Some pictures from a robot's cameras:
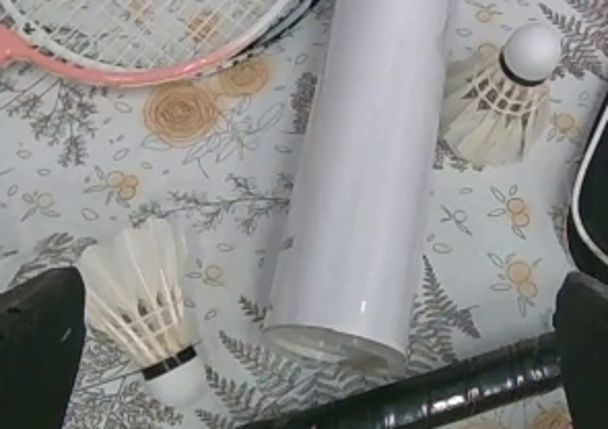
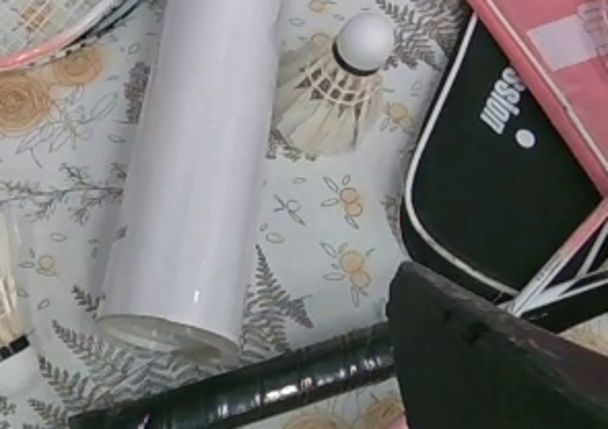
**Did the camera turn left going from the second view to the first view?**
Yes

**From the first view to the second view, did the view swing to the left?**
No

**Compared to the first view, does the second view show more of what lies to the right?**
Yes

